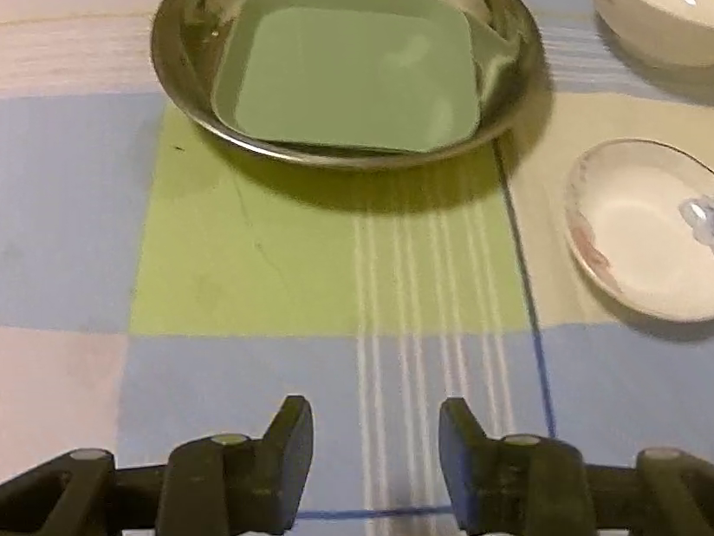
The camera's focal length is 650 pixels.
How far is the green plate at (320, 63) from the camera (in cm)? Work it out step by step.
Actual size: about 14.4 cm
Edges: (223, 57), (476, 75)
Size in the image = sqrt((476 - 223)^2 + (75 - 57)^2) = 254 px
Depth = focal length * actual size / size in the image = 650 * 14.4 / 254 = 36.9 cm
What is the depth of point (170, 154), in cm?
31.9
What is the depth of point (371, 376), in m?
0.264
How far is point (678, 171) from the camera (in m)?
0.312
